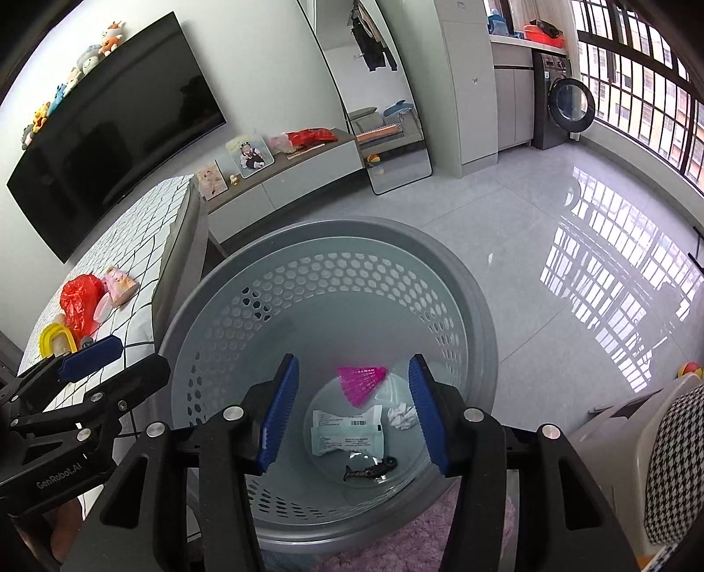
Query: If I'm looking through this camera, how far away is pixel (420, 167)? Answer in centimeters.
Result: 147.1 centimeters
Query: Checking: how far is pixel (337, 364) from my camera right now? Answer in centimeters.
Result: 40.3 centimeters
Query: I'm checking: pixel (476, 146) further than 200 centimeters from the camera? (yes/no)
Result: no
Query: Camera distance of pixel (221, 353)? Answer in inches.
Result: 10.1 inches
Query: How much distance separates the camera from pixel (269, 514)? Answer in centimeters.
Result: 12.5 centimeters
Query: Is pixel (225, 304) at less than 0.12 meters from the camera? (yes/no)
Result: no
